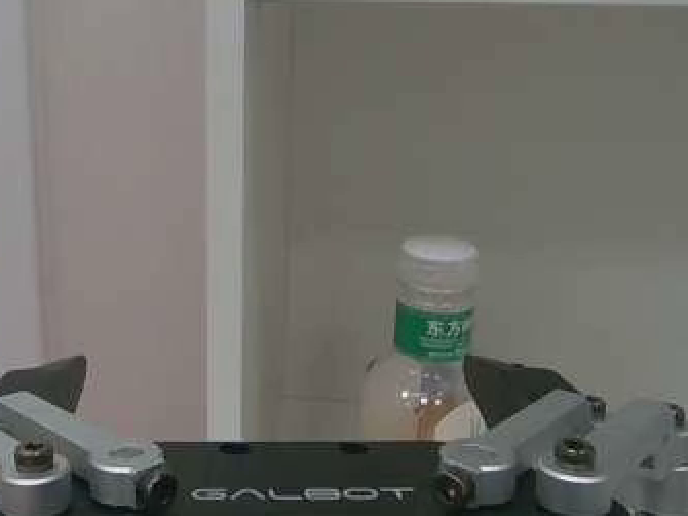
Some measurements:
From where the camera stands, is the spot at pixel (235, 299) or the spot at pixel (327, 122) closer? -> the spot at pixel (235, 299)
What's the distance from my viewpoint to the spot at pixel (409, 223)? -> 0.631 metres
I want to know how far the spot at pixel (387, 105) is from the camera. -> 0.602 metres
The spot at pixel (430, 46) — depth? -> 0.586 metres
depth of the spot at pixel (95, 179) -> 0.640 metres
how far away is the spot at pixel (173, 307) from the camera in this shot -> 0.673 metres
